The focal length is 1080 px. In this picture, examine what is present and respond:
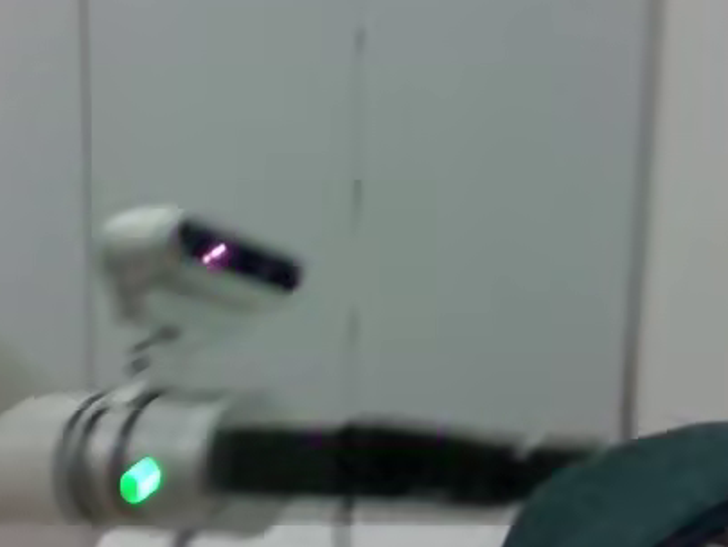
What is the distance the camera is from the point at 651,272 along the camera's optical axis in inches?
51.22

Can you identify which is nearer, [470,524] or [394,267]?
[470,524]

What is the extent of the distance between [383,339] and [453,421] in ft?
0.44

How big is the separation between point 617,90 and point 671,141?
99mm

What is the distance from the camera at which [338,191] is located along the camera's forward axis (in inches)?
52.12

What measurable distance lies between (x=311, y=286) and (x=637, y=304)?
0.39 meters

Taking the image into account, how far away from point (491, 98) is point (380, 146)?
145 millimetres

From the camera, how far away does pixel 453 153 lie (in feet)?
4.32

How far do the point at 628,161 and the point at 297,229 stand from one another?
0.40 meters

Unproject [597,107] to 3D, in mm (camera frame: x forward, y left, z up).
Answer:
(1304, -277, 198)

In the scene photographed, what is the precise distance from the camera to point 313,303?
1.34m

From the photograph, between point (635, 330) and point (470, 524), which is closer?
point (470, 524)

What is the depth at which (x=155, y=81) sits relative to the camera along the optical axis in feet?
4.30

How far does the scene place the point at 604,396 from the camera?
1342 millimetres

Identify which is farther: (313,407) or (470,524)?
(313,407)

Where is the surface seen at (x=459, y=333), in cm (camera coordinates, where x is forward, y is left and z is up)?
(134.0, -11.7, -7.4)

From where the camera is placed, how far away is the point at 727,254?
1091 millimetres

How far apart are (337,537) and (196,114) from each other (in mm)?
749

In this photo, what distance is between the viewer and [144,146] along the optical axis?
131.8cm

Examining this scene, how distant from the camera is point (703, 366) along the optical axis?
1141 mm

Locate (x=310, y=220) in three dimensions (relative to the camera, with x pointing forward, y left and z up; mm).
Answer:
(1328, 66, 65)
